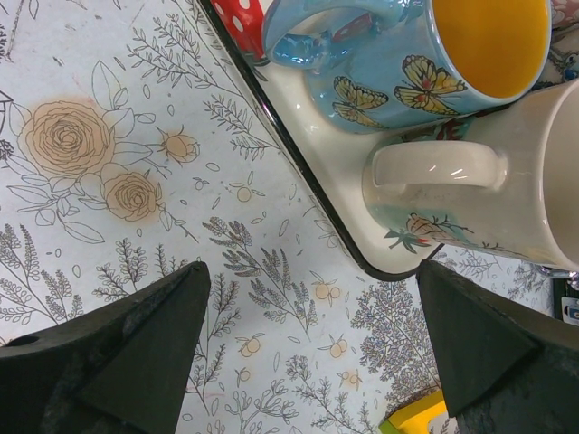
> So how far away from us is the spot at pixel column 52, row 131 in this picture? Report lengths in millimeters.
206 mm
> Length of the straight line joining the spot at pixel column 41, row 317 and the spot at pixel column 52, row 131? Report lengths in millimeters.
96 mm
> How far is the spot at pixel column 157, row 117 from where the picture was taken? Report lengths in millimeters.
226 mm
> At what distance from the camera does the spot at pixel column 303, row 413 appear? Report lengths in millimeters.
278 mm
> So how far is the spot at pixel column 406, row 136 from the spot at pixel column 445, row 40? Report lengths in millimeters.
62 mm
